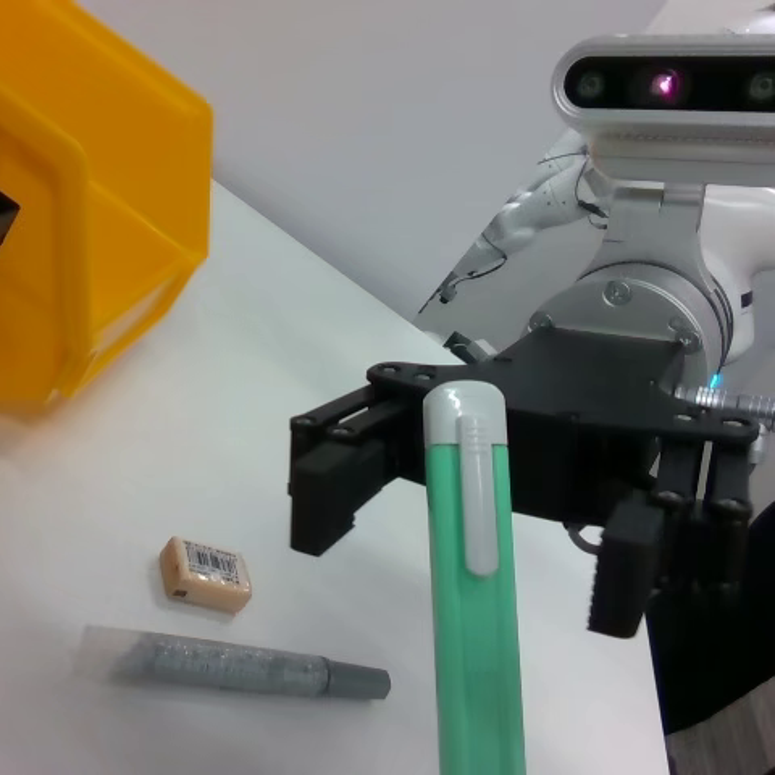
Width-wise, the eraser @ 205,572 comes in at 2.3 centimetres.
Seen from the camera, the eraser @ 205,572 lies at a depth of 36.7 centimetres.
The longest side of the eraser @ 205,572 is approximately 3.6 centimetres.
